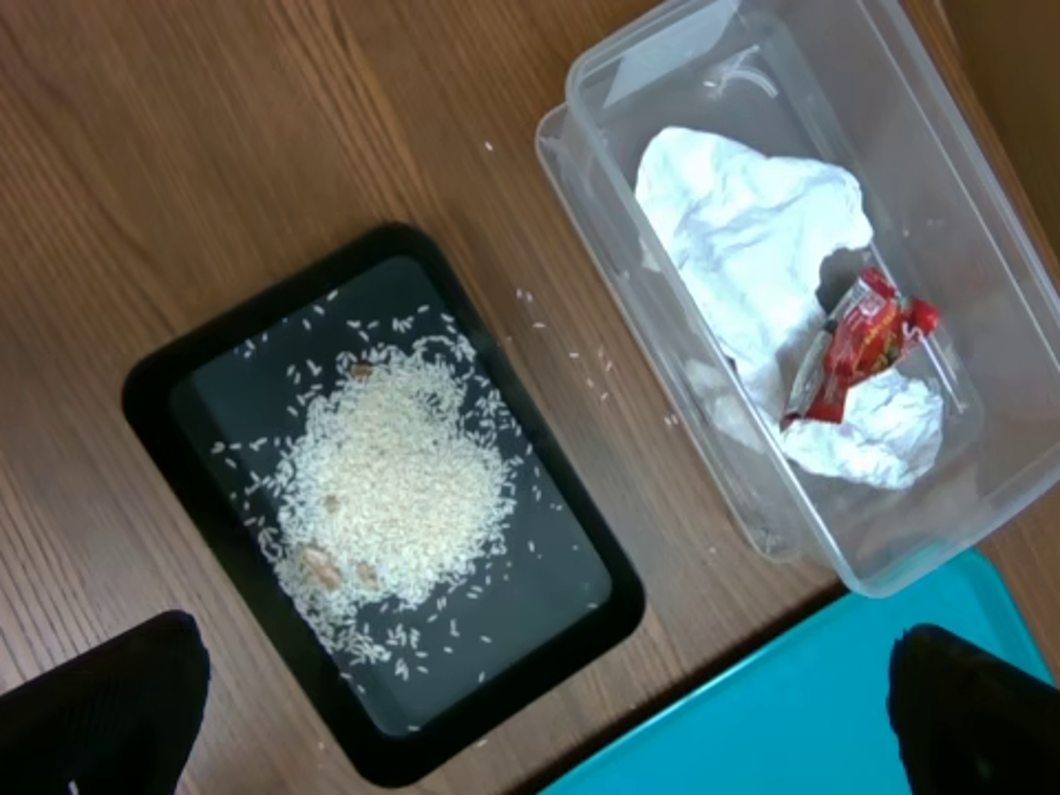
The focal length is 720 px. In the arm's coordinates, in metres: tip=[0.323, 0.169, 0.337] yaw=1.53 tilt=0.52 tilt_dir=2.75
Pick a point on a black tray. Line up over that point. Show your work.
Black tray: at (208, 389)
Going straight down, the gripper lands at: (441, 474)
Error right in the image ≈ -0.133 m
Error up in the image ≈ 0.049 m
Image right, in the arm's axes = (cos(yaw), sin(yaw)) = (cos(1.53), sin(1.53)) = (0.041, 0.999)
Image up, in the arm's axes = (-sin(yaw), cos(yaw)) = (-0.999, 0.041)
Move = error right * image right + error up * image up = -0.133 * (0.041, 0.999) + 0.049 * (-0.999, 0.041) = (-0.054, -0.131) m
Target = tip + move = (0.323, 0.169) + (-0.054, -0.131) = (0.269, 0.038) m
Distance to move = sqrt((-0.054)^2 + (-0.131)^2) = 0.142 m
Lined up already (within 0.02 m)? 0.142 >= 0.02, so no
